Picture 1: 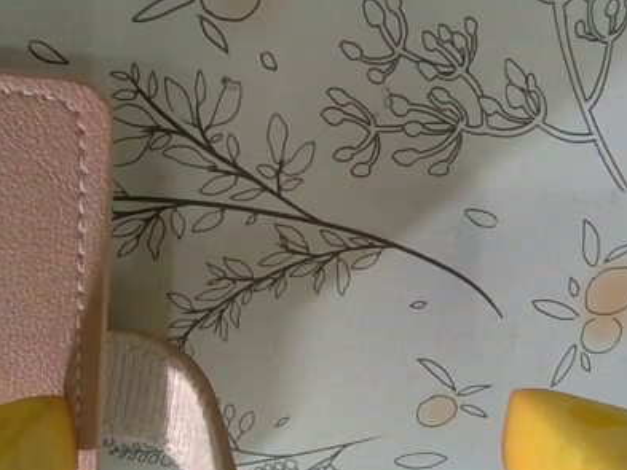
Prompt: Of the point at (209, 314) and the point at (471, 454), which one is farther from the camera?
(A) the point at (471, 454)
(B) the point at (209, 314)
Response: A

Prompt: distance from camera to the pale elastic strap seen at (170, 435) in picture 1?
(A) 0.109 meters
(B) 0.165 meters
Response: A

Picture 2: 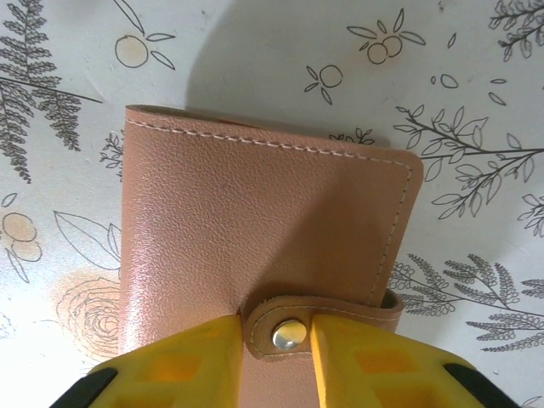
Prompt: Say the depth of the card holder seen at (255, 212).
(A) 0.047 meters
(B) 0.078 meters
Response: B

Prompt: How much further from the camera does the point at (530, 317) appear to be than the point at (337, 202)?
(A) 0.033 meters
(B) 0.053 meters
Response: A

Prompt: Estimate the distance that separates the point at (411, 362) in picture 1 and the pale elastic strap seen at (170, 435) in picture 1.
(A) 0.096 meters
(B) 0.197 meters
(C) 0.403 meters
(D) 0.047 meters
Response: D

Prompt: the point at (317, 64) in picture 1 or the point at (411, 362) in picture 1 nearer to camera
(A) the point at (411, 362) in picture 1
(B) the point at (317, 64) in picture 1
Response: B

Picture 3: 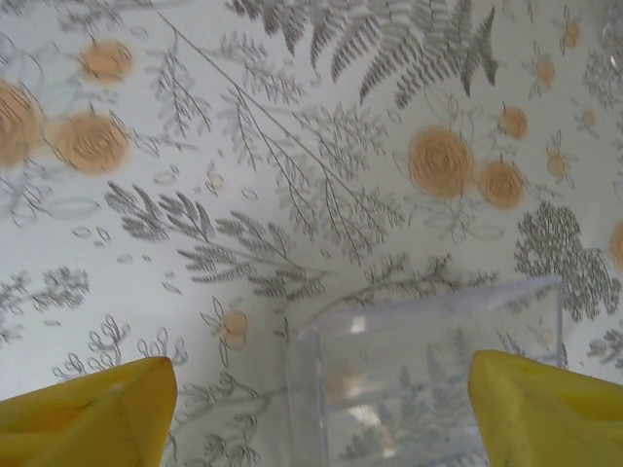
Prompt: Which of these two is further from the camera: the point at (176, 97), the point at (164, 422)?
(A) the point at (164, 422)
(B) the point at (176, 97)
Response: B

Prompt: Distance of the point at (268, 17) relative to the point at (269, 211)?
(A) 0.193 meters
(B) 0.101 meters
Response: B

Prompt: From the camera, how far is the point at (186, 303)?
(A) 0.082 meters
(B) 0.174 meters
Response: B

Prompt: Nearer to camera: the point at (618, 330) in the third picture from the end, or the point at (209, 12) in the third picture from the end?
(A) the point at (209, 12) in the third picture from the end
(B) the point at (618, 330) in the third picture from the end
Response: A

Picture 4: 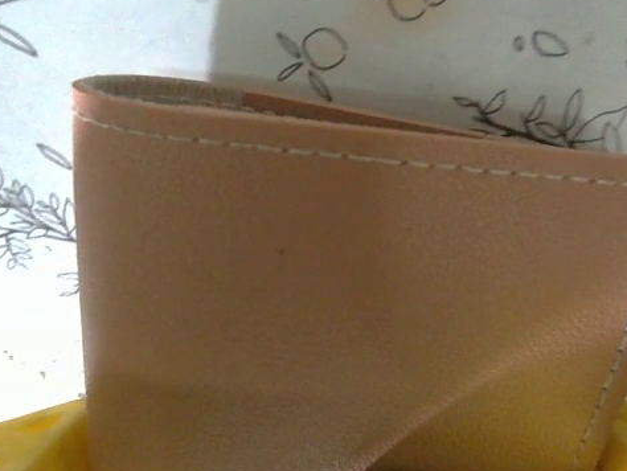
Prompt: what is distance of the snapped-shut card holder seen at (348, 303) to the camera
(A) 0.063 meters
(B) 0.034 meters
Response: A

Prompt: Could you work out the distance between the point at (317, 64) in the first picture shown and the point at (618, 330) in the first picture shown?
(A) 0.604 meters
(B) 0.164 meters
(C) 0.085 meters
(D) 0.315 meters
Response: C

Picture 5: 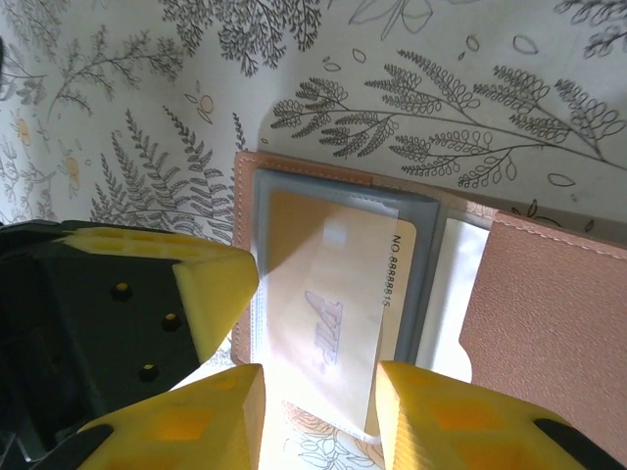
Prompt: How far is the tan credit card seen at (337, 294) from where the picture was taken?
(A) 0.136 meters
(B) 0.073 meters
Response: A

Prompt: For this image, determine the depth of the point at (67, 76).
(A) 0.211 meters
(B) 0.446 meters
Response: A

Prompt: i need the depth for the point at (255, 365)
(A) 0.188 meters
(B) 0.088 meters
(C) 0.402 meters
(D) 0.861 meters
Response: B

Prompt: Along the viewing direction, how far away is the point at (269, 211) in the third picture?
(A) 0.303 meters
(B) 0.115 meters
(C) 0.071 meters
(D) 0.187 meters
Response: D

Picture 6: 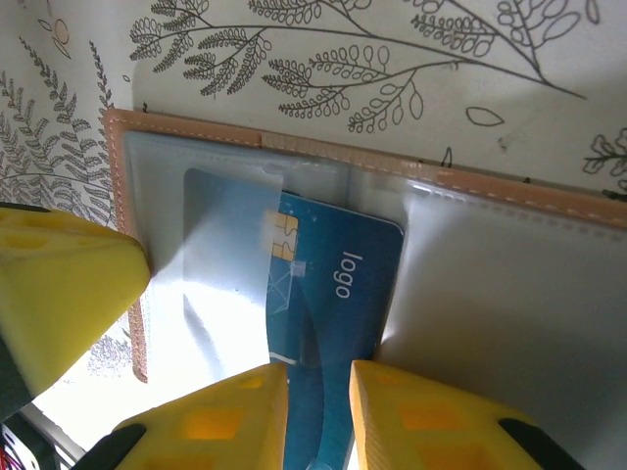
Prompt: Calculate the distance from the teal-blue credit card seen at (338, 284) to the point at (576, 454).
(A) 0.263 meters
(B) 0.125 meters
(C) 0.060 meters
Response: C

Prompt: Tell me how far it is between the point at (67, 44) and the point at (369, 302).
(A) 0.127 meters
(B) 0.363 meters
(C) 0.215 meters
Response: A

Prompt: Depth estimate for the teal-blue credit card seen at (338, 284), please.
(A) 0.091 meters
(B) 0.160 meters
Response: A

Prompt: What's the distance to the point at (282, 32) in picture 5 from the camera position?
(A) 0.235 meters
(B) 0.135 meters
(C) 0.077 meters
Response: B

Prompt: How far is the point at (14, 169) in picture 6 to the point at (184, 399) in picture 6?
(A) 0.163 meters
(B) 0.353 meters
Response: A

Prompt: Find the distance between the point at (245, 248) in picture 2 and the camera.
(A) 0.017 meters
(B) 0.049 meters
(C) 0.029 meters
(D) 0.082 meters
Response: D

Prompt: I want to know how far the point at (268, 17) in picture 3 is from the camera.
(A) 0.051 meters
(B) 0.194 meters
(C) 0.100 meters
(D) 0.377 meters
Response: B

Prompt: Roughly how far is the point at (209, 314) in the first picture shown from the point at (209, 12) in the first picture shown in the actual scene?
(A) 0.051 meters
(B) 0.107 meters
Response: A

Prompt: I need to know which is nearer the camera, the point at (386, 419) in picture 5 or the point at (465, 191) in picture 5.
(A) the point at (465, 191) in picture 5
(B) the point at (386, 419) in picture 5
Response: B

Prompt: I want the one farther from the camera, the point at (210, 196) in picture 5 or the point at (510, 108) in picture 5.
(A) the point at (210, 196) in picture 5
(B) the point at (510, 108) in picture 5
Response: A

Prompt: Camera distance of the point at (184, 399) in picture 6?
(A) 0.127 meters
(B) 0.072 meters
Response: B

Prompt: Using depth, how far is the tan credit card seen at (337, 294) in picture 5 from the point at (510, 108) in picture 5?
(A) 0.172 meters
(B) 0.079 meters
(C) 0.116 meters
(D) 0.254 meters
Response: B

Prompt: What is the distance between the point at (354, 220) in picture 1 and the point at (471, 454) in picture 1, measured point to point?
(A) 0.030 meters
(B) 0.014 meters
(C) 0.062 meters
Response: C

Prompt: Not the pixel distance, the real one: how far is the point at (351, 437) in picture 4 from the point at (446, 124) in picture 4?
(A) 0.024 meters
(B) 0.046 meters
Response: B

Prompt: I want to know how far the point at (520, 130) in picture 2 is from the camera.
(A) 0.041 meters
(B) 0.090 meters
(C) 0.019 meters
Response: B

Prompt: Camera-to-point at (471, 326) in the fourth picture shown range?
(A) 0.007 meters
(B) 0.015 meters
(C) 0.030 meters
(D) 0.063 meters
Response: D

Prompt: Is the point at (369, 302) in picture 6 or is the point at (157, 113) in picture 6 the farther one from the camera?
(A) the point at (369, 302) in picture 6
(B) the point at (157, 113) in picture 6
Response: B

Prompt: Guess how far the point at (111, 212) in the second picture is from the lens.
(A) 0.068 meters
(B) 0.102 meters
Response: B

